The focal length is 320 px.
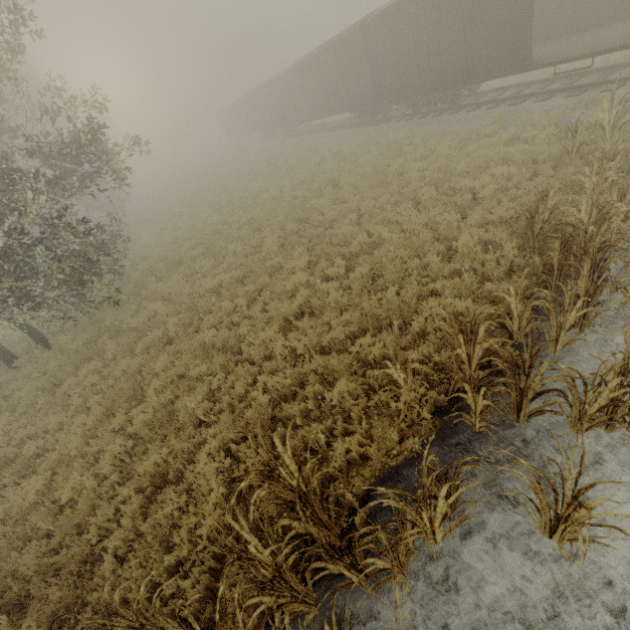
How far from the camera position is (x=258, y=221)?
1445 centimetres

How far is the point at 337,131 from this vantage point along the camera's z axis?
23.5 m

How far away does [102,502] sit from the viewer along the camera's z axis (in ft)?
18.6

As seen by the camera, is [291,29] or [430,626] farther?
[291,29]

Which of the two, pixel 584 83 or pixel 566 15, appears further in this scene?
pixel 566 15

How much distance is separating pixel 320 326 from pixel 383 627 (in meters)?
5.02

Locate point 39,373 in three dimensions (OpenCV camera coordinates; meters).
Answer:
(-10.04, 2.13, 11.58)

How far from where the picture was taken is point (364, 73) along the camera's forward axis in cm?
1755

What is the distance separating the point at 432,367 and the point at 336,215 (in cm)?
800

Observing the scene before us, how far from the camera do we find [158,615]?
3266 millimetres

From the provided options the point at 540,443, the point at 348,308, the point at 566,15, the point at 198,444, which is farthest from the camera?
the point at 566,15

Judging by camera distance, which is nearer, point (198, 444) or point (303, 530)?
point (303, 530)

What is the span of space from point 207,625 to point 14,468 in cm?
674

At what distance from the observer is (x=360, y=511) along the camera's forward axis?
4038 mm

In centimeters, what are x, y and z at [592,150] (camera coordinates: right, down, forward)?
(727, -431, 836)

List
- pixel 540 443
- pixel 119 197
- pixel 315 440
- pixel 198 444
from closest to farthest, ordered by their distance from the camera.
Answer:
pixel 540 443 < pixel 315 440 < pixel 198 444 < pixel 119 197

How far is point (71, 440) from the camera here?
765cm

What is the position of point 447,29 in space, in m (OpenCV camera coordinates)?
(5.21, -11.26, 12.57)

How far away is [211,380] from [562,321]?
6644mm
